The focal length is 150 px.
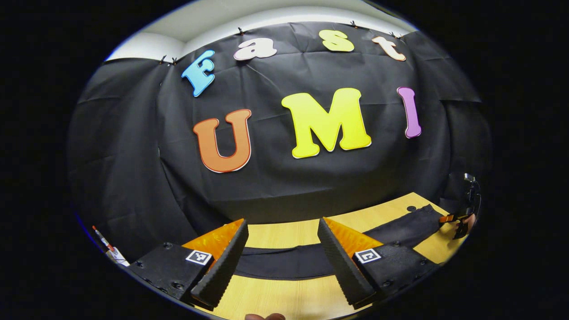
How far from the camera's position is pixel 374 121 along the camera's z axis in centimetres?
55.2

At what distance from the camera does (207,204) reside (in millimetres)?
688

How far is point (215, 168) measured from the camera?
643 mm

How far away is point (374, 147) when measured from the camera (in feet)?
1.867

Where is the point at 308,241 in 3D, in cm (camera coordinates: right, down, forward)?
(10.0, 38.1, 50.0)

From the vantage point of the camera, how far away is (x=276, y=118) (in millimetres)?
583

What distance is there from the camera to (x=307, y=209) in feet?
2.087

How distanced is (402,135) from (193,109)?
44.92 inches

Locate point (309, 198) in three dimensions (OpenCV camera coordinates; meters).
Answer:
(0.113, 0.198, 0.618)

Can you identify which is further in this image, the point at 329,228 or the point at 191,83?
the point at 191,83

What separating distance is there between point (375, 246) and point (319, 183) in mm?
531

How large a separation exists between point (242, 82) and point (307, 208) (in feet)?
2.528

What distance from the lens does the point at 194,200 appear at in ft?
2.289

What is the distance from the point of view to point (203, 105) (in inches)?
25.57

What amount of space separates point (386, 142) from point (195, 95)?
1061 mm

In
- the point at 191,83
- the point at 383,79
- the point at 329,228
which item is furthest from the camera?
the point at 191,83

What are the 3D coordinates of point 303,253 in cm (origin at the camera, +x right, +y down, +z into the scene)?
(6.7, 38.0, 41.1)

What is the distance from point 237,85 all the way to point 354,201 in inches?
34.44

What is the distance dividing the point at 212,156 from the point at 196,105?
1.216 feet

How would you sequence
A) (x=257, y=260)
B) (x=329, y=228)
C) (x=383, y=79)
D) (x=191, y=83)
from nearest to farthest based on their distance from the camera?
(x=329, y=228) < (x=257, y=260) < (x=383, y=79) < (x=191, y=83)

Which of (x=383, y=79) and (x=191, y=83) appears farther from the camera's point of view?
(x=191, y=83)

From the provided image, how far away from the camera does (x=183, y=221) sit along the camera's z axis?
0.683 metres
